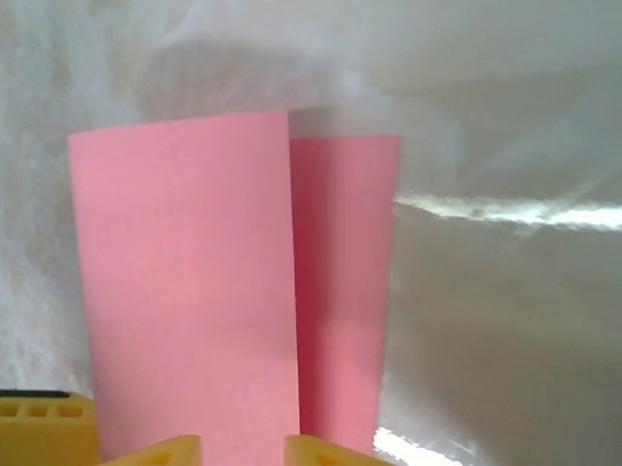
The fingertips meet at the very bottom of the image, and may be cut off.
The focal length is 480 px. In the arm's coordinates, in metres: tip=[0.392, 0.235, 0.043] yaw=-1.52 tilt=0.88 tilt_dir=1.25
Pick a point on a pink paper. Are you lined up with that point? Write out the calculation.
Pink paper: at (184, 215)
Spot straight below the gripper: (339, 411)
Gap right in the picture ≈ -0.022 m
Gap up in the picture ≈ 0.047 m
Picture right, in the arm's axes = (cos(yaw), sin(yaw)) = (cos(-1.52), sin(-1.52)) = (0.051, -0.999)
Picture up, in the arm's axes = (-sin(yaw), cos(yaw)) = (0.999, 0.051)
Move = gap right × picture right + gap up × picture up = -0.022 × (0.051, -0.999) + 0.047 × (0.999, 0.051) = (0.046, 0.024) m
Target = tip + move = (0.392, 0.235) + (0.046, 0.024) = (0.438, 0.259) m
Distance to move = √(0.046² + 0.024²) = 0.052 m
Lined up (within 0.02 m)? 0.052 ≥ 0.02, so no
